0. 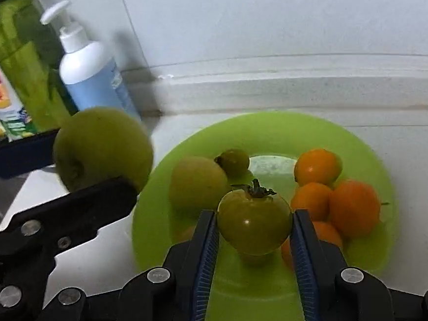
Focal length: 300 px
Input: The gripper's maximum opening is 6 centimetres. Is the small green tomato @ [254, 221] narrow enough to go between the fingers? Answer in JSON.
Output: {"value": true}
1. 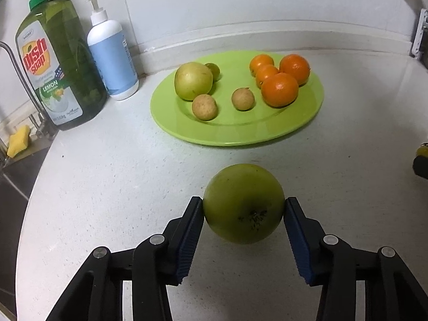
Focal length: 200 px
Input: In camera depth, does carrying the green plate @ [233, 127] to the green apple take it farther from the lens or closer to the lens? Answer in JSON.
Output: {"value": "closer"}
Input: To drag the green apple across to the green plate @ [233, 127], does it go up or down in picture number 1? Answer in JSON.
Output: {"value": "up"}
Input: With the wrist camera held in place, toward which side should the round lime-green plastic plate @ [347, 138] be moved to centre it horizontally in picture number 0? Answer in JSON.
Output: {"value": "left"}
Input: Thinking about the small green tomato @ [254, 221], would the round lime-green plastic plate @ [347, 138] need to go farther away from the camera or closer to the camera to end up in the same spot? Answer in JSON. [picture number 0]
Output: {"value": "closer"}
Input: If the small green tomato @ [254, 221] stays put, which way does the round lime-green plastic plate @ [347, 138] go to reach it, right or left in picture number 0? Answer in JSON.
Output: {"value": "left"}
